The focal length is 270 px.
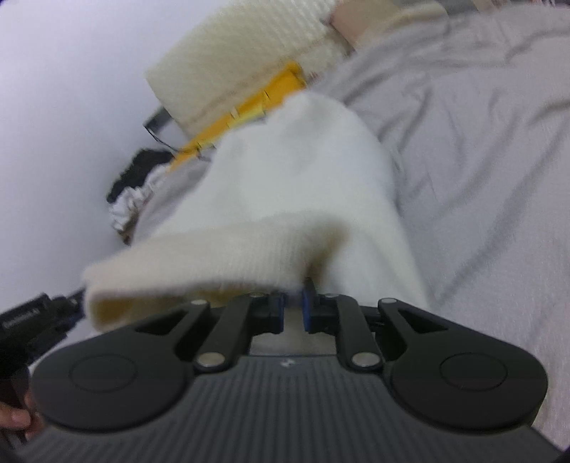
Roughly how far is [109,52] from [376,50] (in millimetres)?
1264

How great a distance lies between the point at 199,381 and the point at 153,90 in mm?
1320

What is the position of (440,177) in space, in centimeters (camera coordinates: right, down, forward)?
(15.8, -4.4, 24.0)

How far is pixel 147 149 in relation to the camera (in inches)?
49.64

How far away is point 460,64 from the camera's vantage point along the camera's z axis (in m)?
0.387

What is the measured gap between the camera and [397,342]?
64mm

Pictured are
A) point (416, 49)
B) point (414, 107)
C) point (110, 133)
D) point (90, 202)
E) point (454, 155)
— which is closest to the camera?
point (454, 155)

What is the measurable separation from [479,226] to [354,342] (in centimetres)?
17.7

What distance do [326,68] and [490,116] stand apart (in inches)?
33.33

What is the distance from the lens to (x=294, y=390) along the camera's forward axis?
0.046 meters

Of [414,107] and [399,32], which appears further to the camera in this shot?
[399,32]

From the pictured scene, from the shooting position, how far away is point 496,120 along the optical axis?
0.759 feet

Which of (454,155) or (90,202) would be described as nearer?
(454,155)

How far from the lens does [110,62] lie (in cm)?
94.1

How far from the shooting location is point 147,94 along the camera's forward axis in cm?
107.9

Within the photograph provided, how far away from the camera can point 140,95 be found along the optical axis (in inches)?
42.45

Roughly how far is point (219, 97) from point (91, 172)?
2.457 feet

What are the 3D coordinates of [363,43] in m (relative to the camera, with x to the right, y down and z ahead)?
(0.246, -0.586, 0.710)

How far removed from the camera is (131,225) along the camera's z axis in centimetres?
104.2

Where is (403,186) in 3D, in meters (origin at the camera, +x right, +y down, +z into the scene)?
(0.125, -0.037, 0.269)

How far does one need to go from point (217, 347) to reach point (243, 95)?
111.0 cm

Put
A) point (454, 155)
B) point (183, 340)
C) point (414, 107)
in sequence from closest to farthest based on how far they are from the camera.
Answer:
point (183, 340), point (454, 155), point (414, 107)

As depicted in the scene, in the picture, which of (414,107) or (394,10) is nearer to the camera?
(414,107)
